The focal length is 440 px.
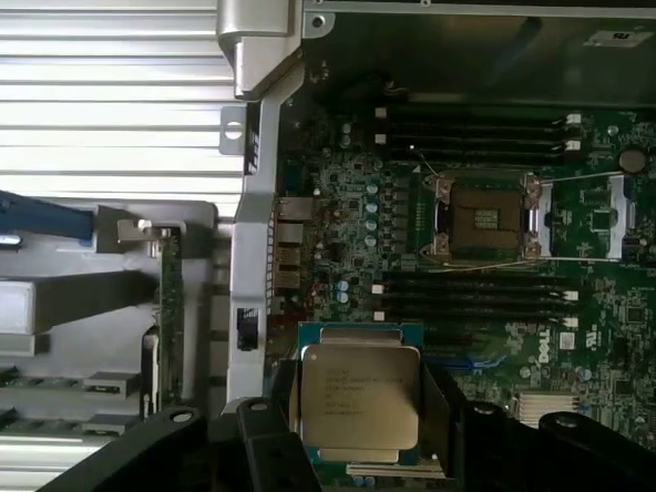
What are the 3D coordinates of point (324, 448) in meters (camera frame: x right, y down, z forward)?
(-0.001, 0.064, 0.136)

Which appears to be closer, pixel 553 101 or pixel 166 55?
pixel 553 101

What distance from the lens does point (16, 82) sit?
382mm

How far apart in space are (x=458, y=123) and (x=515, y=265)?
0.122 meters

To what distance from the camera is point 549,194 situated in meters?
0.336

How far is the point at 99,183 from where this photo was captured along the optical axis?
0.378 metres

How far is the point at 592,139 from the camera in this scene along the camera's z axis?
0.350 m

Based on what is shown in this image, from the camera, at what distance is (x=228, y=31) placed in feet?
0.676

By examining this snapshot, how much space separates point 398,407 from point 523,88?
0.272 metres

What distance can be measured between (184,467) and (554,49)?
273 mm

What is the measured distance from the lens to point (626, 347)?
343 millimetres

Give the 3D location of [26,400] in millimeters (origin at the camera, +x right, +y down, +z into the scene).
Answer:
(-258, 132, 365)

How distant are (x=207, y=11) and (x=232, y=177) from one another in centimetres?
14.7

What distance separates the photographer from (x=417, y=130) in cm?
34.7

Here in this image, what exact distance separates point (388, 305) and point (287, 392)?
23.9cm

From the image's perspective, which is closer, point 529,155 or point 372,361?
point 372,361

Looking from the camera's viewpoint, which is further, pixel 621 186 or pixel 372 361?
pixel 621 186

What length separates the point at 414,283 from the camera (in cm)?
34.8

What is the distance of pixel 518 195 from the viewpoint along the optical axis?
0.348 m

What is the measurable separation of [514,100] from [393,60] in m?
0.124

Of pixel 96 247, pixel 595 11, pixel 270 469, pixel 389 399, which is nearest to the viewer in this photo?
pixel 270 469

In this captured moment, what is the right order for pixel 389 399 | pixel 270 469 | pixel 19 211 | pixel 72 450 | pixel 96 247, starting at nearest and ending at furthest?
1. pixel 270 469
2. pixel 389 399
3. pixel 19 211
4. pixel 96 247
5. pixel 72 450

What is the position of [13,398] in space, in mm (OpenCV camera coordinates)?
(-269, 131, 365)
